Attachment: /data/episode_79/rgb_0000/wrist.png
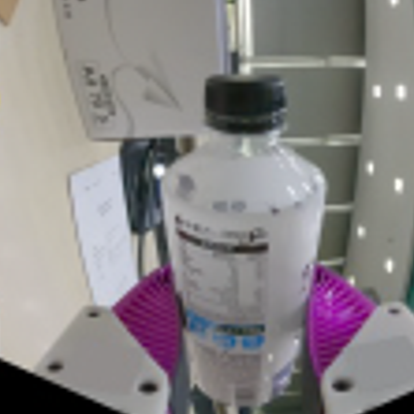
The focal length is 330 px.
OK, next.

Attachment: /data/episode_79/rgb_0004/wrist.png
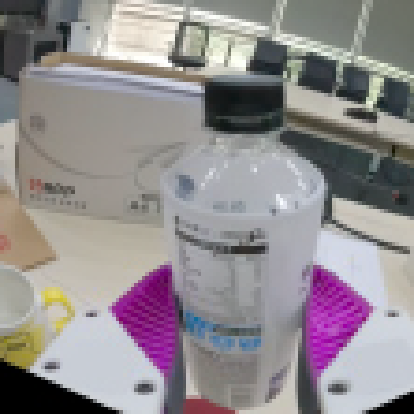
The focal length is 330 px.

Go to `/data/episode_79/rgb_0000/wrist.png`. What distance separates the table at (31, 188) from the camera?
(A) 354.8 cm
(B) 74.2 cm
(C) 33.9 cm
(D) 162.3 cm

C

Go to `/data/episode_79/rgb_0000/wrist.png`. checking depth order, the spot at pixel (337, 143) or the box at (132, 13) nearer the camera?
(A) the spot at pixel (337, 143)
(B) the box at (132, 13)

B

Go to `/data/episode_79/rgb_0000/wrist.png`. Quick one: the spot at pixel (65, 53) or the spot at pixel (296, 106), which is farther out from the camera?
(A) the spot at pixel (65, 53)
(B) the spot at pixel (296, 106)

B

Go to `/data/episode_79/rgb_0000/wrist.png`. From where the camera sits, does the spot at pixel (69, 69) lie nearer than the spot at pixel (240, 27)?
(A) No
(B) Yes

B

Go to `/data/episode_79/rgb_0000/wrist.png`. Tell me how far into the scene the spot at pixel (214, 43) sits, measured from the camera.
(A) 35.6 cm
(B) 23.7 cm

A

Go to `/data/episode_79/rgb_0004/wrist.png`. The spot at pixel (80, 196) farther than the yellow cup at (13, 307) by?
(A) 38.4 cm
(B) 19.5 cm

B

